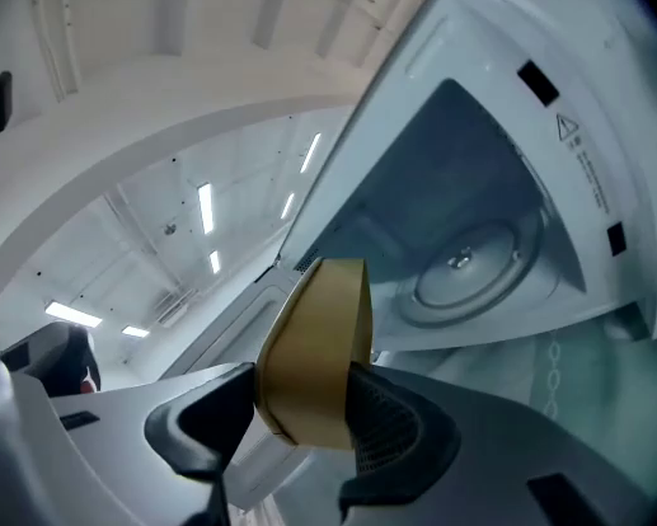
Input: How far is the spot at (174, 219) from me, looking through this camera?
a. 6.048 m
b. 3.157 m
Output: b
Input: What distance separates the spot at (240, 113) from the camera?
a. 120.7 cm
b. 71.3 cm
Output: a
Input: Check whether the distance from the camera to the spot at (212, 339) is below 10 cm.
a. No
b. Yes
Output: a
